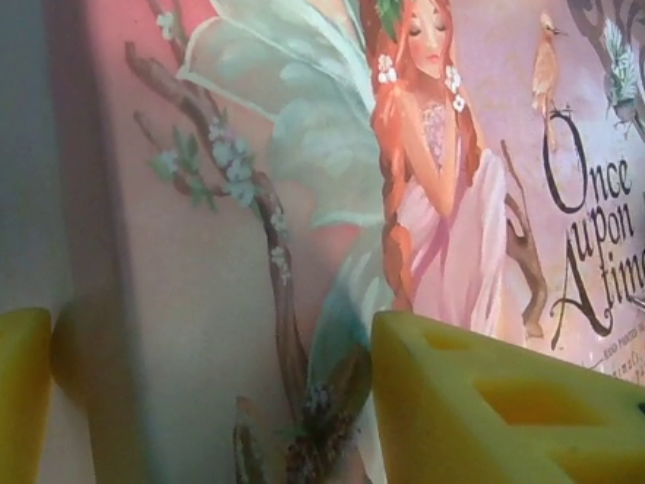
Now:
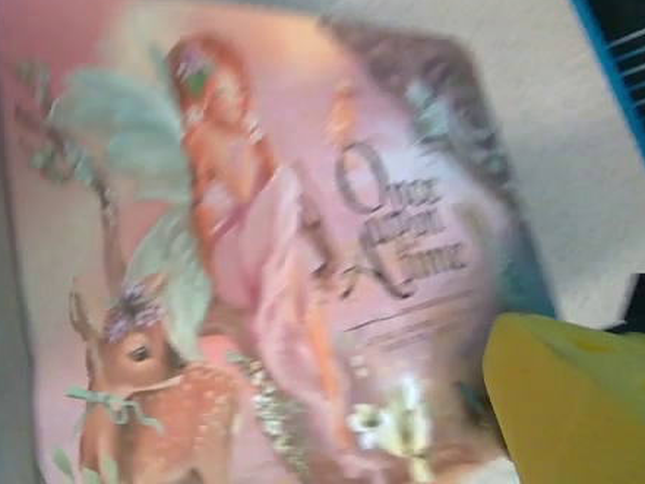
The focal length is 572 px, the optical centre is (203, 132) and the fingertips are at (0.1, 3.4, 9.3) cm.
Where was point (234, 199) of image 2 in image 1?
[436, 211]
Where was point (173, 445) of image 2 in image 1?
out of view
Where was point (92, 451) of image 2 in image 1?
out of view
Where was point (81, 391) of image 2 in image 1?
out of view
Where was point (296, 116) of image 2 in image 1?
[501, 70]
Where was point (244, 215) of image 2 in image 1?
[448, 236]
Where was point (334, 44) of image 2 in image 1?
out of view
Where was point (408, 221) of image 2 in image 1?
[607, 222]
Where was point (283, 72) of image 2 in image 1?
out of view
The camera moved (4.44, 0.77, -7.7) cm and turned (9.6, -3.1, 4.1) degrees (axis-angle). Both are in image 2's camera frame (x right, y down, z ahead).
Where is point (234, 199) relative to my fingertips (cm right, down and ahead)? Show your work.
In image 1: (436, 211)
Lens distortion: small
Without the rotation = (436, 211) rotated by (-9.6, 3.1, -4.1) degrees = (491, 296)
Disparity in x = 491 - 234 = 257 px
Pixels from centre = 491 - 203 = 288 px
Depth = (focal length * move right - pixels from centre * move ahead) / disparity = (572 * 4.44 - 288 * (-7.7)) / 257 = (2539.68 - (-2217.6)) / 257 = 4757.28 / 257 = 18.5 cm
Right of the camera = (x - centre x) * depth / focal length = (234 - 203) * 18.5 / 572 = 1.0 cm
Down from the camera = (y - centre y) * depth / focal length = (199 - 132) * 18.5 / 572 = 2.2 cm
Offset = (right, down, depth) - fingertips = (1.0, 2.2, 18.5) - (0.1, 3.4, 9.3) = (0.9, -1.2, 9.2) cm
Between the fingers? no
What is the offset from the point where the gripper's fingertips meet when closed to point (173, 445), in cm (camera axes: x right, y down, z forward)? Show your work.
In image 1: out of view, so can't triangulate
Depth: about 14.6 cm
Right of the camera = (x - centre x) * depth / focal length = (173 - 203) * 14.6 / 572 = -0.8 cm
Down from the camera = (y - centre y) * depth / focal length = (445 - 132) * 14.6 / 572 = 8.0 cm
Offset = (right, down, depth) - fingertips = (-0.8, 8.0, 14.6) - (0.1, 3.4, 9.3) = (-0.9, 4.6, 5.3) cm
Between the fingers? no
